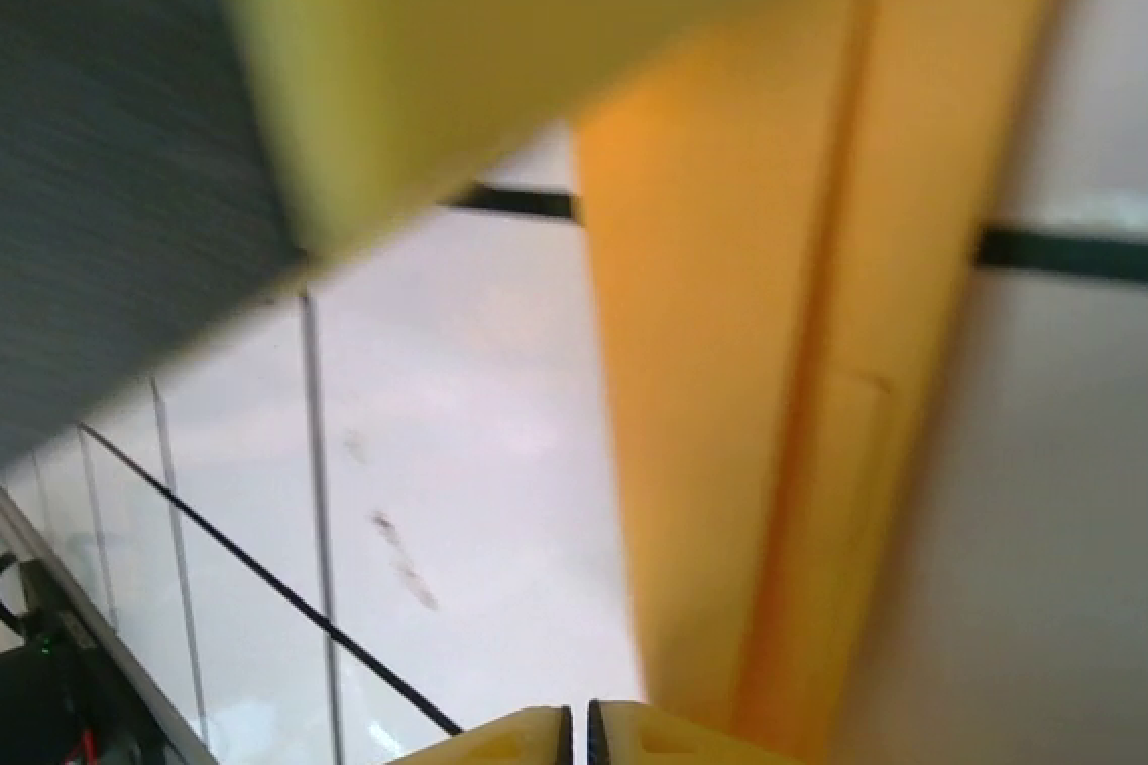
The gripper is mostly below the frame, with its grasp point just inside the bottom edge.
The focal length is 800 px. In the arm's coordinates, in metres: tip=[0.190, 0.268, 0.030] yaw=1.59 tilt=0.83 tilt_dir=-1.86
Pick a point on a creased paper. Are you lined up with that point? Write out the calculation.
Creased paper: at (765, 362)
Where the gripper would land, going straight down: (670, 692)
Error right in the picture ≈ 0.013 m
Error up in the picture ≈ 0.045 m
Picture right, in the arm's axes = (cos(yaw), sin(yaw)) = (cos(1.59), sin(1.59)) = (-0.019, 1.000)
Picture up, in the arm's axes = (-sin(yaw), cos(yaw)) = (-1.000, -0.019)
Move = error right * picture right + error up * picture up = 0.013 * (-0.019, 1.000) + 0.045 * (-1.000, -0.019) = (-0.045, 0.012) m
New position = tip + move = (0.190, 0.268) + (-0.045, 0.012) = (0.145, 0.280) m
Length of the move = sqrt((-0.045)^2 + 0.012^2) = 0.047 m
Lined up (within 0.02 m)? 0.047 >= 0.02, so no
